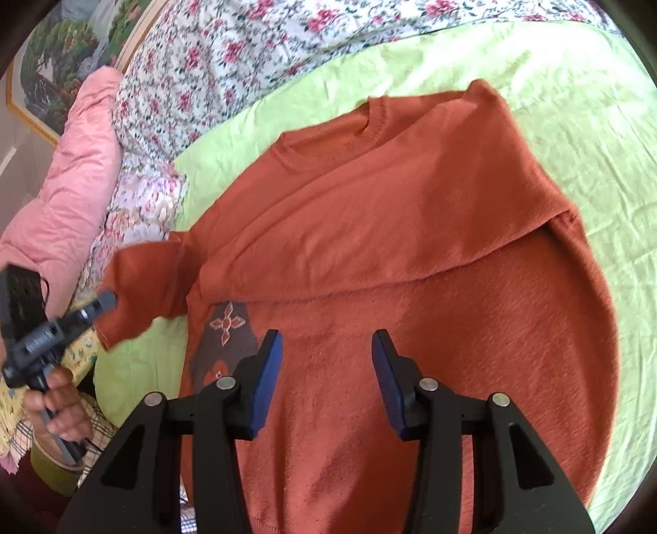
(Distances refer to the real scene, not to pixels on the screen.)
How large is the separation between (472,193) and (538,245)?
0.072 metres

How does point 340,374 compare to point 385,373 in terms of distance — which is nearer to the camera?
point 385,373

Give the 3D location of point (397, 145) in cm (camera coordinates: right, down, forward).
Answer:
(8.0, -14.2, 25.7)

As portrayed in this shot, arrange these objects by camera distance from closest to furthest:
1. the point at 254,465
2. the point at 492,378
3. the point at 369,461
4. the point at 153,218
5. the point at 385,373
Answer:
the point at 385,373
the point at 492,378
the point at 369,461
the point at 254,465
the point at 153,218

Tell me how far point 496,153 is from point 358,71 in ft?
0.845

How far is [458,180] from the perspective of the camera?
193 millimetres

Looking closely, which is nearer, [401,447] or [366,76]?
[401,447]

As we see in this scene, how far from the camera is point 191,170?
50.8 centimetres

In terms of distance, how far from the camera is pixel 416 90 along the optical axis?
270 mm

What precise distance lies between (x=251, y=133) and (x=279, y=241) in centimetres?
28.2

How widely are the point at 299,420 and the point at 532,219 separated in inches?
9.59

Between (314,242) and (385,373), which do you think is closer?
(385,373)

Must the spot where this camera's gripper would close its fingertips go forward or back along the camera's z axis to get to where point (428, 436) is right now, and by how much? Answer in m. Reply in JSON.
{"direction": "back", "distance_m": 0.075}

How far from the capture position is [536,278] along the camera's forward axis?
0.129 metres

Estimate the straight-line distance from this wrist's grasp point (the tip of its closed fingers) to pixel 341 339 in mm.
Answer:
86

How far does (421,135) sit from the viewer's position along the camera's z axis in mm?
237

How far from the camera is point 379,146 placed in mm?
273

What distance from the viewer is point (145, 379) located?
0.293m

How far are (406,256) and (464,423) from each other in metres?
0.156

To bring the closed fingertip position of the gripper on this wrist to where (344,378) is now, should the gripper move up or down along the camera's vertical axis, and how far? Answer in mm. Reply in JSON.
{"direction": "down", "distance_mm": 51}

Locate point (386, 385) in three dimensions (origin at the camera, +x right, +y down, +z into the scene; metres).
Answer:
(0.022, 0.044, 0.088)

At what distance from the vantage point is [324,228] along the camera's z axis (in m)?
0.267

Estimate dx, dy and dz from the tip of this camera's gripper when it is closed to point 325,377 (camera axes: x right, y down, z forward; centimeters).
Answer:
(-0.2, 5.4, 7.3)

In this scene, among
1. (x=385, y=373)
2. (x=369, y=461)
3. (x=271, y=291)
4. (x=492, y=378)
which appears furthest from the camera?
(x=271, y=291)

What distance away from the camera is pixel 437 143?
22.2 cm

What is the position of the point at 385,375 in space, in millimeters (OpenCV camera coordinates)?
(22, 40, 90)

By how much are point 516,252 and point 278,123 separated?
41.2 cm
